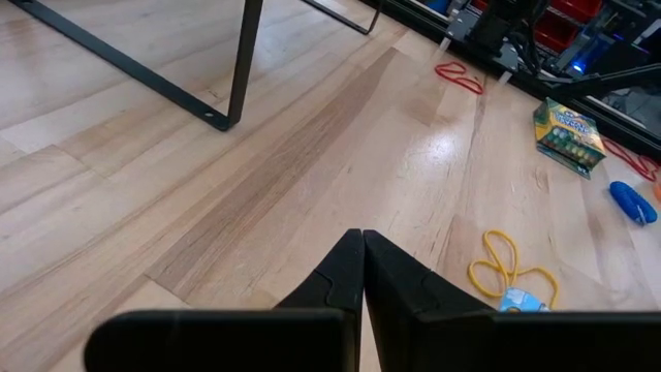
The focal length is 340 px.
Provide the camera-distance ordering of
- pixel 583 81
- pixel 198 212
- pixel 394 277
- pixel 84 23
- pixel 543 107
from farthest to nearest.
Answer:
pixel 583 81 > pixel 543 107 > pixel 84 23 > pixel 198 212 > pixel 394 277

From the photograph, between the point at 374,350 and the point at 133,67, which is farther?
the point at 133,67

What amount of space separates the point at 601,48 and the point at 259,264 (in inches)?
162.52

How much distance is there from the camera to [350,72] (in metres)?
0.362

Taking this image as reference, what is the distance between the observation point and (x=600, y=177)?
405 millimetres

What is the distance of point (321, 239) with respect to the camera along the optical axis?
0.664ft

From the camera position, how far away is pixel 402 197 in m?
0.253

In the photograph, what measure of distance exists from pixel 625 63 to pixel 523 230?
12.514ft

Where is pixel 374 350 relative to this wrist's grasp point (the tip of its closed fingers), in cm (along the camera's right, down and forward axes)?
(1.0, 6.2, 5.7)

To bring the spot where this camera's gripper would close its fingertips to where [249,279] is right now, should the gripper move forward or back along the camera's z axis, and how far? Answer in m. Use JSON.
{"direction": "forward", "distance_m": 0.061}

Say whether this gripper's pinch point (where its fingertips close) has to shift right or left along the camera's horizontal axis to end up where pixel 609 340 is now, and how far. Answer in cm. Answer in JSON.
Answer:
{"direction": "right", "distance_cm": 1.9}

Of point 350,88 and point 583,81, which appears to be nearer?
point 350,88

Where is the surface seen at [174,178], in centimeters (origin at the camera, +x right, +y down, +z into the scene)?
(-9.3, -0.6, 19.5)

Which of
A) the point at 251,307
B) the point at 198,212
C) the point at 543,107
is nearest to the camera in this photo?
the point at 251,307

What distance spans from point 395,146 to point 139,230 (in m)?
0.208

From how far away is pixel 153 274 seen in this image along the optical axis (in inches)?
6.13

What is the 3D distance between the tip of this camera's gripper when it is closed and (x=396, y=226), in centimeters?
12.6

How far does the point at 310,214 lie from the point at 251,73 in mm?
157

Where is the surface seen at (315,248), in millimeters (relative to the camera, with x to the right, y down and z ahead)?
(-10, 35, 196)

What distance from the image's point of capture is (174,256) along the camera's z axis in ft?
0.540

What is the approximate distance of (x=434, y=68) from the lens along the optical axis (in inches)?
17.96

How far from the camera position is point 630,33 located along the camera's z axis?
298.5 centimetres

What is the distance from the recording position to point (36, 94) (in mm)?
202

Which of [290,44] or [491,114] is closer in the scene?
[290,44]

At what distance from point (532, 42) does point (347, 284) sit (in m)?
0.593

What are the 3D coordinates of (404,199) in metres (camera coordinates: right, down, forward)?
(0.054, 0.008, 0.252)

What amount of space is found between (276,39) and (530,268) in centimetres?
32.1
